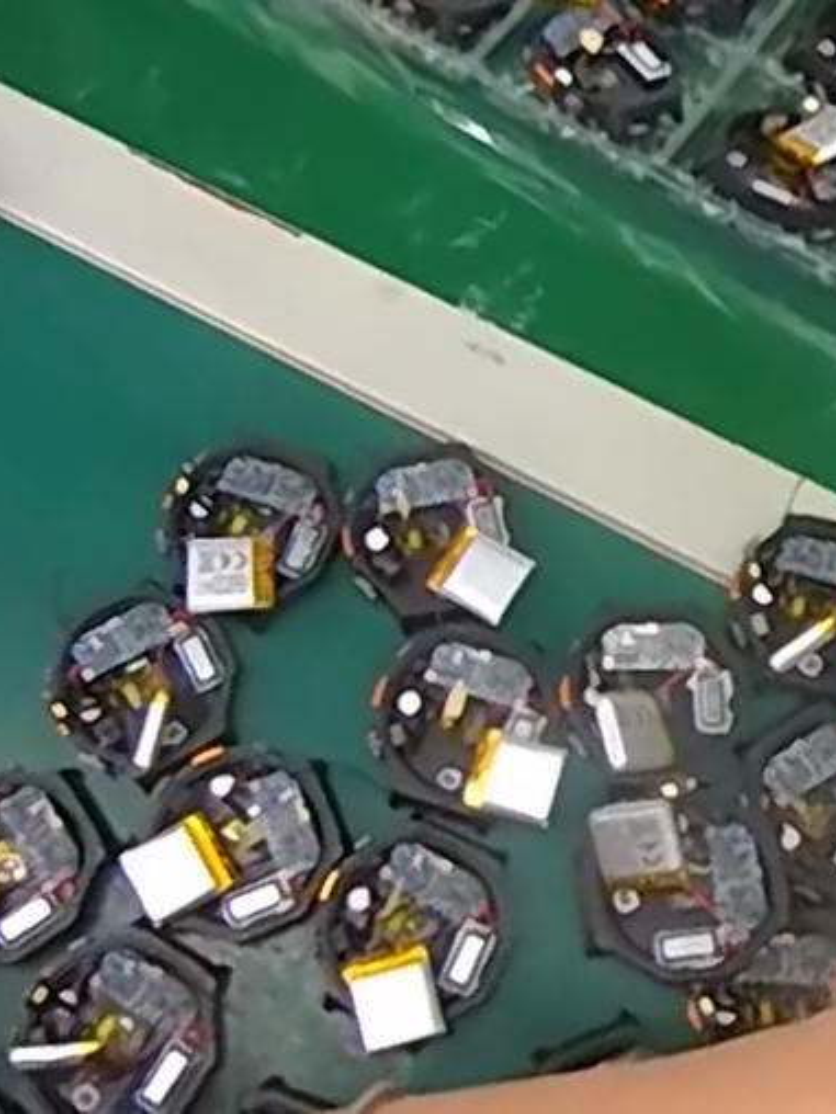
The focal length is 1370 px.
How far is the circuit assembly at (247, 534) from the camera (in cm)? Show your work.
Endpoints: (249, 443), (250, 625)
Physical size: about 5.2 cm
Size in pixels = sqrt((250 - 249)^2 + (625 - 443)^2) = 182 px
Distance from the camera = focal length * physical size / size in pixels = 1370 * 5.2 / 182 = 39.1 cm
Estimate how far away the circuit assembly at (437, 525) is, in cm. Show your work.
Endpoints: (345, 558), (533, 560)
Physical size: about 5.3 cm
Size in pixels = sqrt((533 - 345)^2 + (560 - 558)^2) = 188 px
Distance from the camera = focal length * physical size / size in pixels = 1370 * 5.3 / 188 = 38.6 cm
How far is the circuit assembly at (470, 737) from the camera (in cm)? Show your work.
Endpoints: (469, 623), (470, 818)
Physical size: about 5.3 cm
Size in pixels = sqrt((470 - 469)^2 + (818 - 623)^2) = 195 px
Distance from the camera = focal length * physical size / size in pixels = 1370 * 5.3 / 195 = 37.2 cm
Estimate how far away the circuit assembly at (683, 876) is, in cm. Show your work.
Endpoints: (582, 886), (786, 886)
Physical size: about 5.2 cm
Size in pixels = 786 - 582 = 204 px
Distance from the camera = focal length * physical size / size in pixels = 1370 * 5.2 / 204 = 34.9 cm
